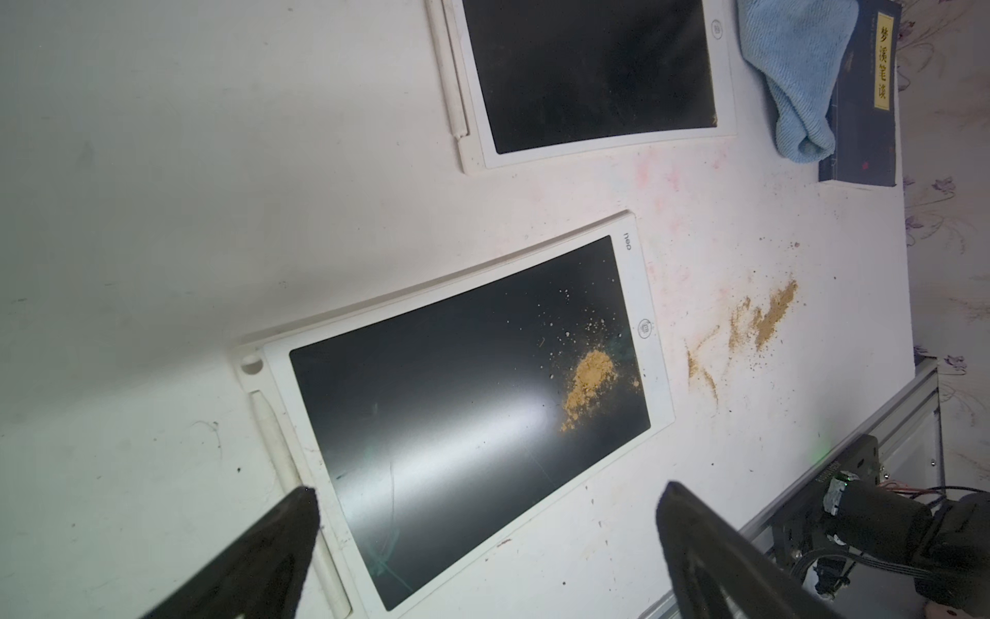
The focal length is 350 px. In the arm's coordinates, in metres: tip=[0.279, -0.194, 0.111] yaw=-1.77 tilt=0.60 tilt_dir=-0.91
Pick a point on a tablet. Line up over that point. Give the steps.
Tablet: at (455, 401)
Going straight down, the gripper lands at: (412, 398)
Error right in the image ≈ 0.026 m
Error up in the image ≈ -0.005 m
Image right, in the arm's axes = (cos(yaw), sin(yaw)) = (cos(-1.77), sin(-1.77)) = (-0.198, -0.980)
Image up, in the arm's axes = (-sin(yaw), cos(yaw)) = (0.980, -0.198)
Move = error right × image right + error up × image up = 0.026 × (-0.198, -0.980) + (-0.005) × (0.980, -0.198) = (-0.010, -0.024) m
Goal = tip + move = (0.279, -0.194) + (-0.010, -0.024) = (0.269, -0.218) m
Length of the move = √((-0.010)² + (-0.024)²) = 0.026 m
Lined up to begin with (within 0.02 m)? 0.026 ≥ 0.02, so no
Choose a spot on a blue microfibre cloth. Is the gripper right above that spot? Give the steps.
Blue microfibre cloth: at (795, 35)
Going straight down, the gripper lands at: (412, 398)
Error right in the image ≈ 0.308 m
Error up in the image ≈ 0.249 m
Image right, in the arm's axes = (cos(yaw), sin(yaw)) = (cos(-1.77), sin(-1.77)) = (-0.198, -0.980)
Image up, in the arm's axes = (-sin(yaw), cos(yaw)) = (0.980, -0.198)
Move = error right × image right + error up × image up = 0.308 × (-0.198, -0.980) + 0.249 × (0.980, -0.198) = (0.183, -0.351) m
Goal = tip + move = (0.279, -0.194) + (0.183, -0.351) = (0.462, -0.545) m
Length of the move = √(0.183² + (-0.351)²) = 0.396 m
Lined up (within 0.02 m)? 0.396 ≥ 0.02, so no
